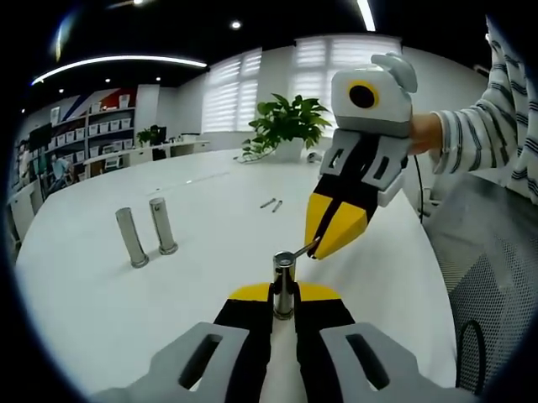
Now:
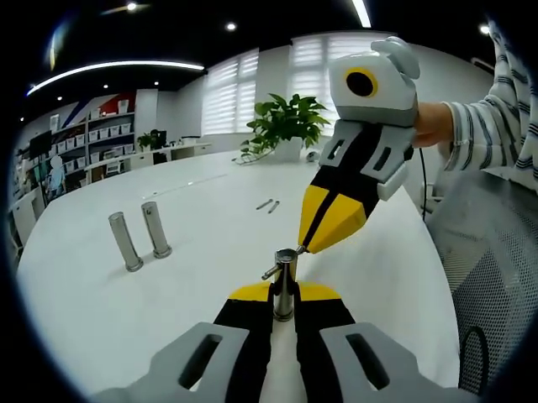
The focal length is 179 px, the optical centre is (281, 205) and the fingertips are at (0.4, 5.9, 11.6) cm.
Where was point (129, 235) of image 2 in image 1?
[136, 231]
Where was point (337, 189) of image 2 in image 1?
[340, 197]
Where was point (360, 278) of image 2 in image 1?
[358, 278]
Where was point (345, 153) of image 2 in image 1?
[346, 161]
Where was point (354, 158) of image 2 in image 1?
[354, 166]
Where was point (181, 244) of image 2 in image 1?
[186, 241]
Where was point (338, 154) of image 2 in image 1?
[338, 163]
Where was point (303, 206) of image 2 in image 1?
[308, 214]
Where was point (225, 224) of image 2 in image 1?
[230, 222]
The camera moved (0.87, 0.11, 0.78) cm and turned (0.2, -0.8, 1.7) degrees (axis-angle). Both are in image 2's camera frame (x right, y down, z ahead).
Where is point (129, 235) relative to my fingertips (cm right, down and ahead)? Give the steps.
In image 1: (136, 231)
Lens distortion: too large to triangulate
Depth: about 14.0 cm
Right of the camera: about -16.6 cm
Down from the camera: about 3.3 cm
From the fingertips = (right, down, depth) - fingertips = (-16.6, 3.3, 14.0) - (0.4, 5.9, 11.6) = (-17.0, -2.6, 2.4) cm
Between the fingers? no
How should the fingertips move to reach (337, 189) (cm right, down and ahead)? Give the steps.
In image 1: (340, 197)
Lens distortion: small
Without the rotation = (340, 197) rotated by (-0.2, 0.8, -1.7) degrees = (343, 196)
Shift in y = 196 - 189 = 7 px, too small to triangulate
Depth: about 12.7 cm
Right of the camera = (x - centre x) * depth / focal length = (337 - 281) * 12.7 / 179 = 4.0 cm
Down from the camera = (y - centre y) * depth / focal length = (189 - 205) * 12.7 / 179 = -1.1 cm
From the fingertips = (right, down, depth) - fingertips = (4.0, -1.1, 12.7) - (0.4, 5.9, 11.6) = (3.6, -7.0, 1.1) cm
Between the fingers? no
